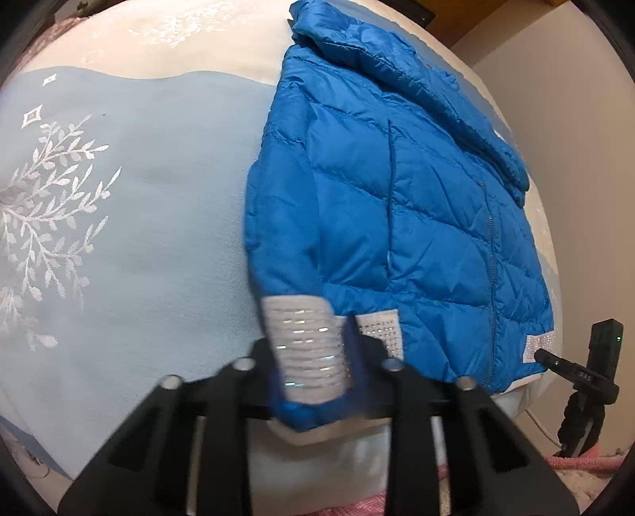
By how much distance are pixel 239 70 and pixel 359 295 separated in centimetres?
20.8

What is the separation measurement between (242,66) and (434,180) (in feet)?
0.634

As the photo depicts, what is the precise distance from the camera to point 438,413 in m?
0.063

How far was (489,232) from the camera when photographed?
183 mm

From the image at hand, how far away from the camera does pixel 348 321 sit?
0.106m

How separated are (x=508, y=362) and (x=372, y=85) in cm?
30.6

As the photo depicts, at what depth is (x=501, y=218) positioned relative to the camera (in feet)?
0.662

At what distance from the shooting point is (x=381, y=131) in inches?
6.51

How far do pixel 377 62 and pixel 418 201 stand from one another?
0.515ft

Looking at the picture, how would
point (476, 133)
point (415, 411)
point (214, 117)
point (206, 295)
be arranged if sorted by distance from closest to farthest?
point (415, 411), point (206, 295), point (214, 117), point (476, 133)

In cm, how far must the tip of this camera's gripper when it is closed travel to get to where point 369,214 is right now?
7.0

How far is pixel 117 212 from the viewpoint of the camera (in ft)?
0.331

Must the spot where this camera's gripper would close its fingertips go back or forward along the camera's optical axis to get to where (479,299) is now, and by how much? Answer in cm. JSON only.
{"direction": "forward", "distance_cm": 3.1}

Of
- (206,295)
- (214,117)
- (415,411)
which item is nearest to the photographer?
(415,411)

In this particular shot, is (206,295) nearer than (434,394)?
No

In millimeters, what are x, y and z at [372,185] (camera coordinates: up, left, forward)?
(48, -34, 148)

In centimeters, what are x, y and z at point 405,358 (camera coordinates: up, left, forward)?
(-5.5, -4.8, 12.3)

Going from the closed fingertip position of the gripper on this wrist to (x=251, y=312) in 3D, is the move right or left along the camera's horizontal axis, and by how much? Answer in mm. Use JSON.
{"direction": "left", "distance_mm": 34}

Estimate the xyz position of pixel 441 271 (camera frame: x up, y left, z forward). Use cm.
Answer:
(-0.7, -8.3, 15.0)

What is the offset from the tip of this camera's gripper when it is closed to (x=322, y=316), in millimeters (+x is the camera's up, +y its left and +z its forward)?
(15, -1, -46)

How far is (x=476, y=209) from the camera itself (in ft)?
0.585

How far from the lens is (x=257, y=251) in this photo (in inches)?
3.57

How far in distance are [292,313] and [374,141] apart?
138mm

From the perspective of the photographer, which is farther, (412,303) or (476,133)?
(476,133)

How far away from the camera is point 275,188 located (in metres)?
0.100

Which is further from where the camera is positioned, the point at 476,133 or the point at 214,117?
the point at 476,133

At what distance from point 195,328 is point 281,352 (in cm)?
5.4
